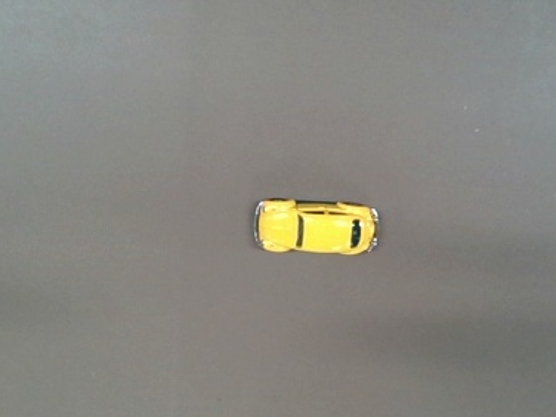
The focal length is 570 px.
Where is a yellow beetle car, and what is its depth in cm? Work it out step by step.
Pixel: (287, 225)
Edges: (254, 224), (375, 229)
Size in the image = √((375 - 254)² + (229 - 224)²) = 121 px
True size ≈ 11.0 cm
Depth = focal length × true size / size in the image = 570 × 11.0 / 121 = 51.8 cm
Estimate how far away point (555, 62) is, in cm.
50.6
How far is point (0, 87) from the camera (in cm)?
51.2
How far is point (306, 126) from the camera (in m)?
0.52
